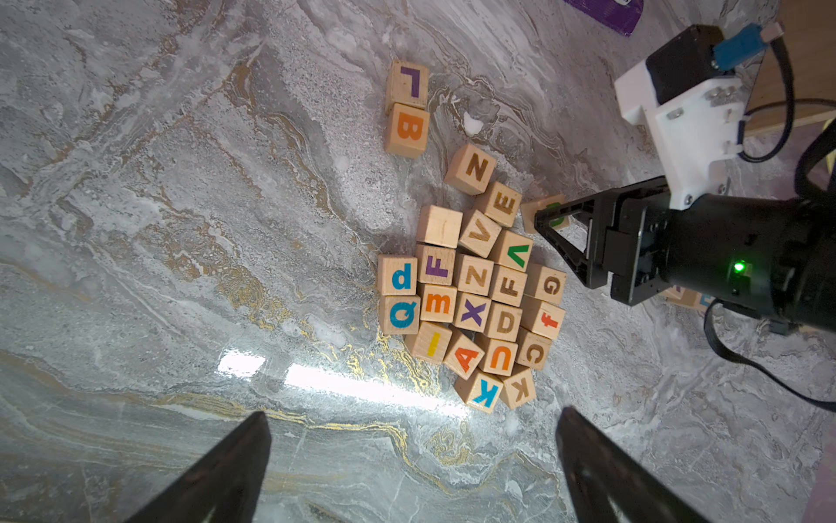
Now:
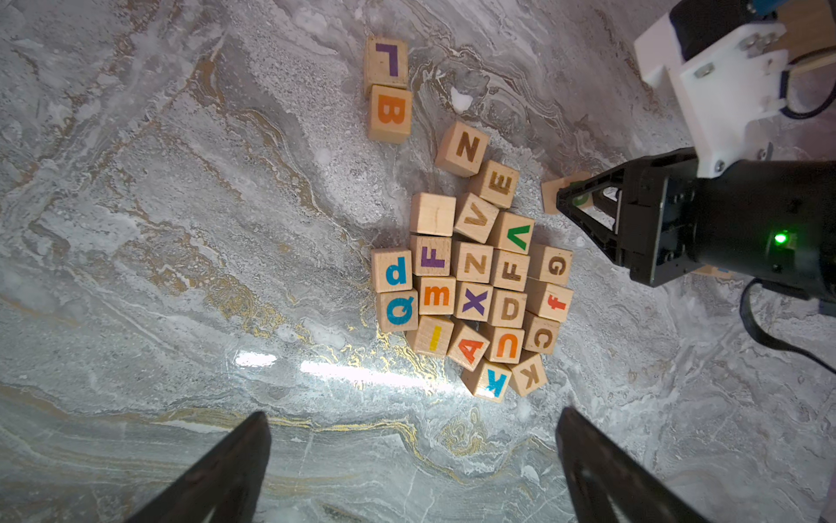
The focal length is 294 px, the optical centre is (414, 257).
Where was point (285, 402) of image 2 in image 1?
[282, 395]
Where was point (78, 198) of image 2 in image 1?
[107, 179]
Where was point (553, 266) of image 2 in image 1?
[548, 285]
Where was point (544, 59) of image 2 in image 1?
[550, 95]
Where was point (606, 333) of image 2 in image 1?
[594, 355]
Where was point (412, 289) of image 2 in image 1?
[415, 295]
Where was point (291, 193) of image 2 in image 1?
[308, 194]
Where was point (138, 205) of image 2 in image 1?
[163, 192]
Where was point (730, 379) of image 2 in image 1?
[709, 411]
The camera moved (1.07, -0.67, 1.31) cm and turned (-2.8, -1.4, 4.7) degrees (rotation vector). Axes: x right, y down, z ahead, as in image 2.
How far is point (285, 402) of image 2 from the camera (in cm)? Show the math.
In image 1: (282, 395)
Lens distortion: small, but non-square pixels can throw off triangulation
Depth by eye ~ 24.6 cm
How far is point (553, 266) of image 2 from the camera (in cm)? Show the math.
In image 1: (548, 285)
Lens distortion: small
With the camera's turn undone = (548, 285) rotated by (2.8, 1.4, -4.7) degrees = (558, 259)
Disparity in y = 259 - 266 = -7 px, too small to triangulate
Depth by eye ~ 25.9 cm
